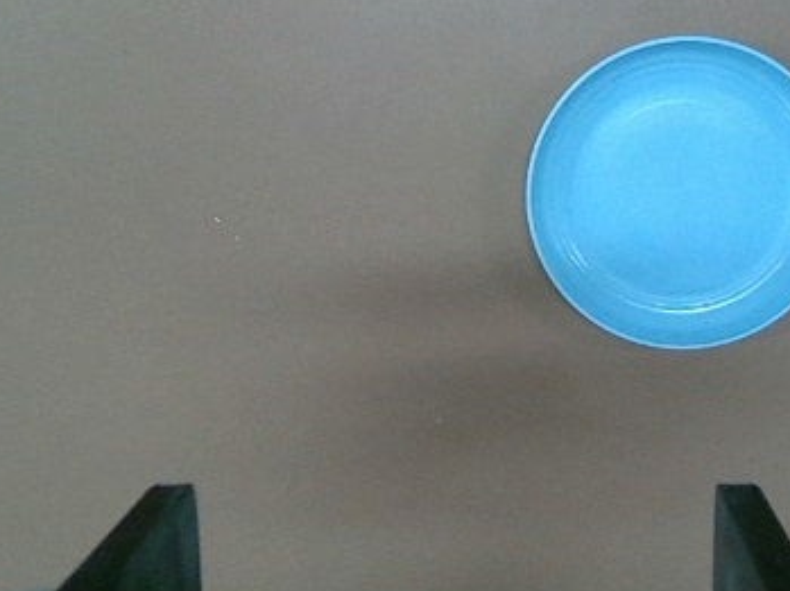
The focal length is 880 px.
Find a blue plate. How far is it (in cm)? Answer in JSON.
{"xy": [684, 173], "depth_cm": 56.3}
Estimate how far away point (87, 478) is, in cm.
61.2
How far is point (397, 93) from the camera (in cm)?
57.1
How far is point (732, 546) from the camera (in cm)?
13.7
